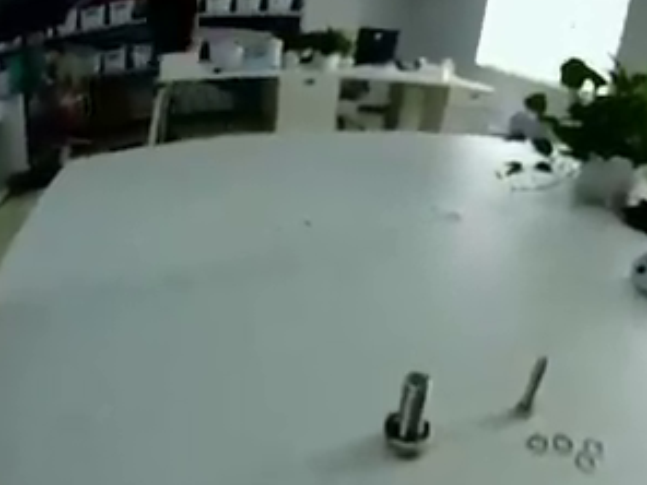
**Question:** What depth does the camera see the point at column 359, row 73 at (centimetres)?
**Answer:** about 313.3 centimetres

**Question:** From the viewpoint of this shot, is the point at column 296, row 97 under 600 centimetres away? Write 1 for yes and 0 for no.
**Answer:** 1

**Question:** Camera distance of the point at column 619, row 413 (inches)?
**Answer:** about 13.6 inches

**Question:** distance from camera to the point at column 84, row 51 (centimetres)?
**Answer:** about 432.9 centimetres

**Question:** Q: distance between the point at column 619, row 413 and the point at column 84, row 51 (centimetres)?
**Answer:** about 550.3 centimetres

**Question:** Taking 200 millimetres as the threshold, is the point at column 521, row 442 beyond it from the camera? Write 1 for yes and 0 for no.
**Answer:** 1

